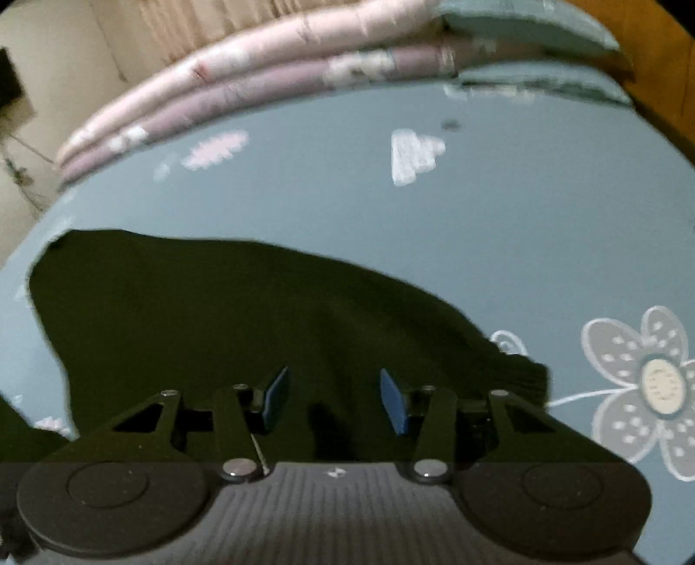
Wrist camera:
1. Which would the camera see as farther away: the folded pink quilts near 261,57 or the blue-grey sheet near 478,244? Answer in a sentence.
Comparing the folded pink quilts near 261,57 with the blue-grey sheet near 478,244, the object at greater depth is the folded pink quilts.
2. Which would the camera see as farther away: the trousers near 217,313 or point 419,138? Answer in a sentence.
Comparing the trousers near 217,313 with point 419,138, the object at greater depth is point 419,138.
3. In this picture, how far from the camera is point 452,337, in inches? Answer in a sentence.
Point 452,337 appears at a camera distance of 7.1 in.
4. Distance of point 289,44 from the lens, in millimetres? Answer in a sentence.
Point 289,44 appears at a camera distance of 560 mm.
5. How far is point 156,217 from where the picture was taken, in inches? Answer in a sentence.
The distance from the camera to point 156,217 is 16.9 in.
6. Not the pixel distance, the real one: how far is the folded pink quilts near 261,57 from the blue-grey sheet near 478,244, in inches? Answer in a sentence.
In the real scene, the folded pink quilts near 261,57 and the blue-grey sheet near 478,244 are separated by 27.3 in, point to point.
